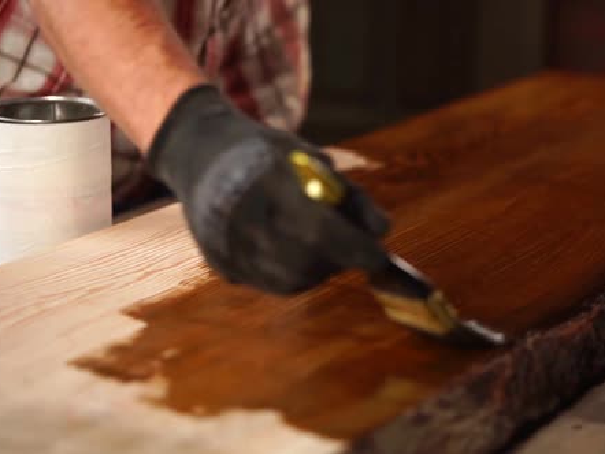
I'm wondering how far the black work glove at (259,200) is from the metal can rim at (36,100). Report lengths in metres.
Around 0.39 metres, point to point.
Which object, the paintbrush or the paint can, has more distance to the camera?
The more distant is the paint can.
Which of the spot at (587,274) and the black work glove is the camera farther from?
That would be the spot at (587,274).
